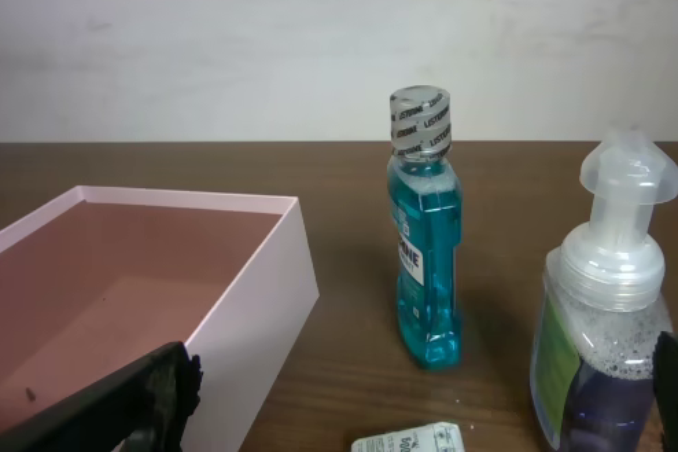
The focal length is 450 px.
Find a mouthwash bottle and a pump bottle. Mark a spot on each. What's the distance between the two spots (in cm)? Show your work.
Mouthwash bottle: at (426, 254), depth ≈ 24.3 cm
Pump bottle: at (608, 329), depth ≈ 17.8 cm
Gap across the image ≈ 7.4 cm
Depth gap = 24.3 − 17.8 = 6.5 cm
Total distance = √(gap across the image² + depth gap²) = √(7.4² + 6.5²) = 9.8 cm
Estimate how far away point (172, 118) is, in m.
0.673
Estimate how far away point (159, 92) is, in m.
0.653
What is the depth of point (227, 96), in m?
0.642
